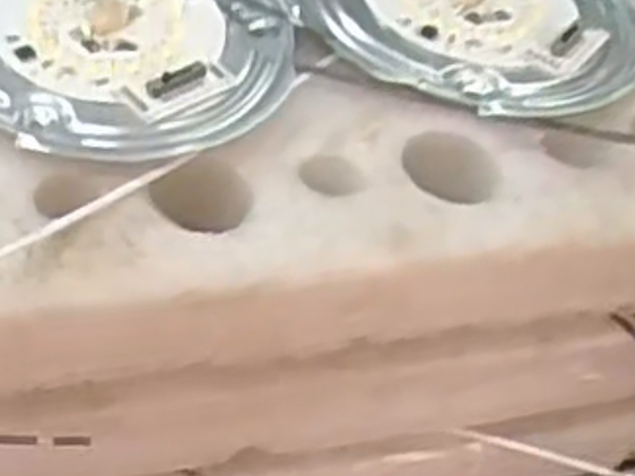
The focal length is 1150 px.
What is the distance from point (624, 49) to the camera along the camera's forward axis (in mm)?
361

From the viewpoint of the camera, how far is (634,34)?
1.205ft

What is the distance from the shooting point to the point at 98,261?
0.264 metres

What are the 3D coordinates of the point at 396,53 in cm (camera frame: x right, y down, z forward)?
(2.1, -5.1, 33.3)

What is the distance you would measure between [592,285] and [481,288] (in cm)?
3.7

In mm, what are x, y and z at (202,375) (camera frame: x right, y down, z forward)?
(-30, 36, 298)

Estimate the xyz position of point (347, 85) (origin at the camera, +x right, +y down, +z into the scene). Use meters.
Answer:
(0.007, -0.041, 0.323)

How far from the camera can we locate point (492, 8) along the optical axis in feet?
1.171

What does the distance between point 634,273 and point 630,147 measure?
0.034 metres

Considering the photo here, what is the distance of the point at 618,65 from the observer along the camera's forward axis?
35.4cm

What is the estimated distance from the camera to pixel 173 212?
0.284 meters

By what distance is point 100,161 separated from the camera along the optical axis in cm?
28.6

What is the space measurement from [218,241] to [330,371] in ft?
0.194

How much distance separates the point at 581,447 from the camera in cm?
40.4

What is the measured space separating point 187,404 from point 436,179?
0.290ft

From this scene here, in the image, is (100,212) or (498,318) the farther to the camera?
(498,318)

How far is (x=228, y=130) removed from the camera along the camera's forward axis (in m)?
0.303

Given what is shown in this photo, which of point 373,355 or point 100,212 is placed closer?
point 100,212

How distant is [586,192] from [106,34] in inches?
5.22
